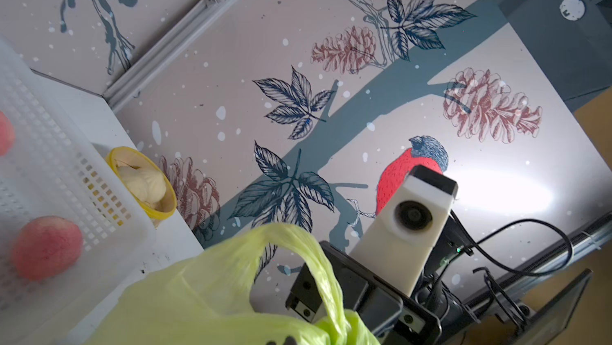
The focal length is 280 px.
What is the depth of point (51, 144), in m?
0.386
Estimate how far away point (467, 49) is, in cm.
68.8
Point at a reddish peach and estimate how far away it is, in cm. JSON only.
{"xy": [50, 240], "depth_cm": 31.1}
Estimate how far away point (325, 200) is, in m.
0.766
